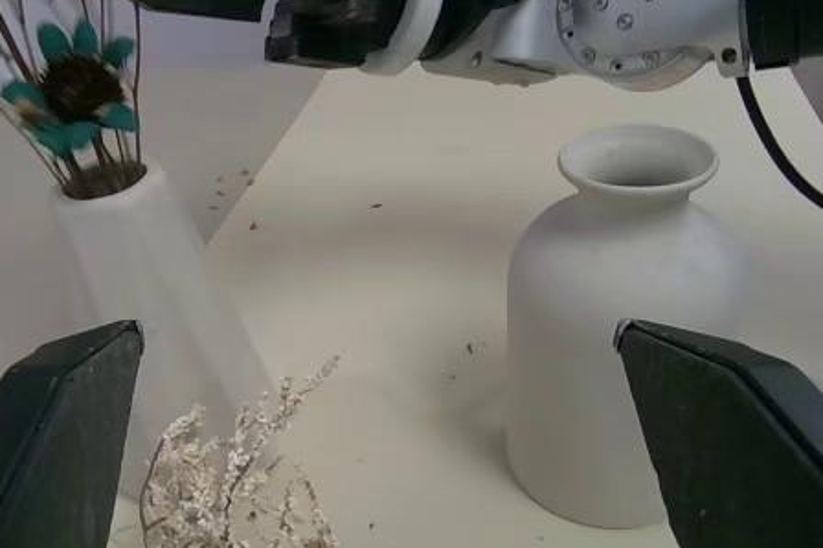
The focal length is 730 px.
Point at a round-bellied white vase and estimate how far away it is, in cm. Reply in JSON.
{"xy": [625, 251], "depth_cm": 22.2}
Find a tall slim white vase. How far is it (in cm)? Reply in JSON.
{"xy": [138, 252], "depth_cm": 25.6}
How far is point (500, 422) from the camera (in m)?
0.32
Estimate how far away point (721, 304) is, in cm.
22.2
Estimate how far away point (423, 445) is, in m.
0.32
